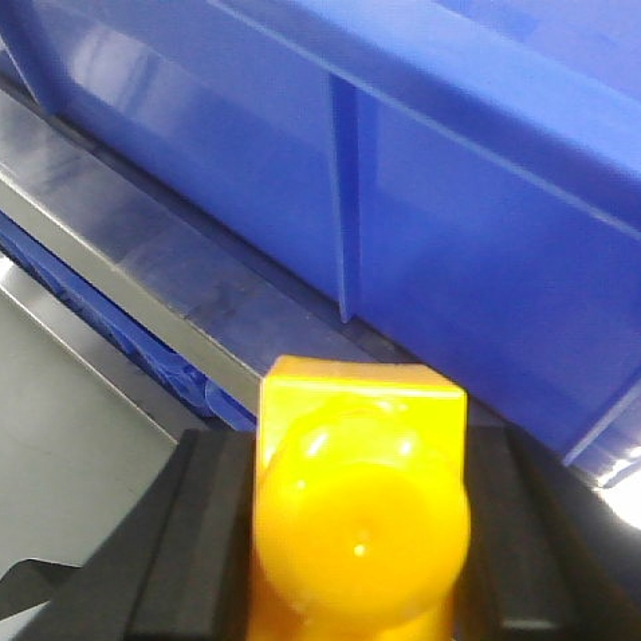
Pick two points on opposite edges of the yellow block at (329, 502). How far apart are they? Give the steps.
Actual size ~ 2.7 cm
Edges: (254, 499), (467, 509)
Size in the image = sqrt((467 - 254)**2 + (509 - 499)**2) = 213 px
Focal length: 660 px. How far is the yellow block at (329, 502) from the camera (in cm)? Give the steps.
Depth = focal length * actual size / size in the image = 660 * 2.7 / 213 = 8.4 cm
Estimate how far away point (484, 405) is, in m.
0.262
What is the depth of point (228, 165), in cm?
26.1
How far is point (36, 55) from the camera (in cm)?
30.8
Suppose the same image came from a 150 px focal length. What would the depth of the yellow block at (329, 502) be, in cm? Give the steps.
Depth = focal length * actual size / size in the image = 150 * 2.7 / 213 = 1.9 cm
